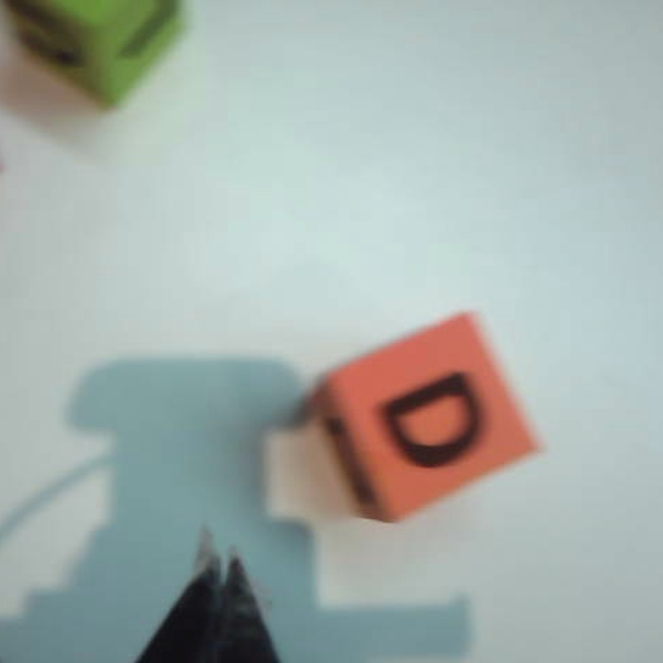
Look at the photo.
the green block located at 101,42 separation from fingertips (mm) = 200
